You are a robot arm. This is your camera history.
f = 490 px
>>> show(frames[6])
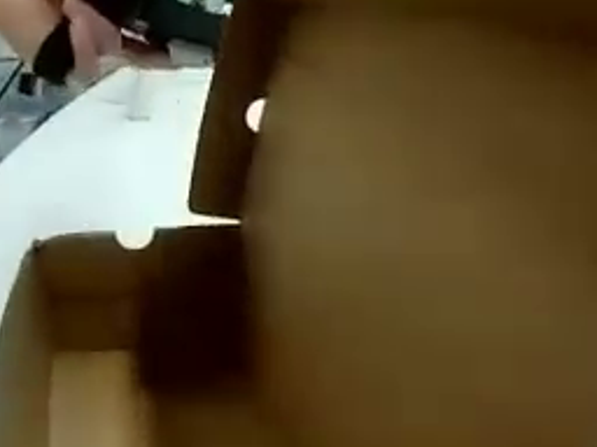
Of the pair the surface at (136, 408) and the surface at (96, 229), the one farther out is the surface at (96, 229).
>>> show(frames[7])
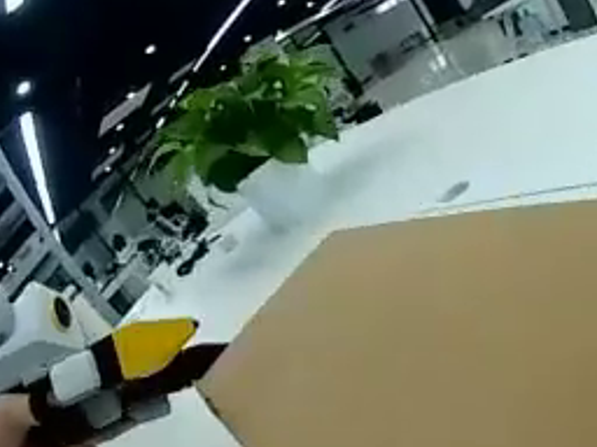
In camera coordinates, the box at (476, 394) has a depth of 10 cm.
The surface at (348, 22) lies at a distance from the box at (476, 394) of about 633 cm.
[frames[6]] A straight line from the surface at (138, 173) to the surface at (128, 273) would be 42 cm long.
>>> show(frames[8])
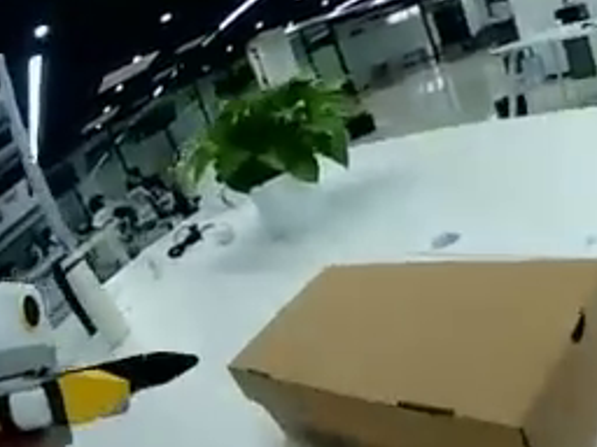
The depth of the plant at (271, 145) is 94 cm.
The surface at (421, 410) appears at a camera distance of 25 cm.
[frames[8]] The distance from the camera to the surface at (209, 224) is 167 cm.
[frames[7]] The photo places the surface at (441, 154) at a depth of 70 cm.
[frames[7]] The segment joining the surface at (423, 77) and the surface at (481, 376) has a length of 565 cm.
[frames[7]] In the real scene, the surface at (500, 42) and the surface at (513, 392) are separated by 540 cm, point to point.
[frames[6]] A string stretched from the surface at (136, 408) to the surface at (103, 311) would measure 7 cm.
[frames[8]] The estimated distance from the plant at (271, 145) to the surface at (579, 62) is 476 cm.
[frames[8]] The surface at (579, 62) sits 437 cm from the camera.
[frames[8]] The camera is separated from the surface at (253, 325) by 72 cm.
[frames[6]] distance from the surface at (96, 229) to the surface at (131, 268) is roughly 25 cm
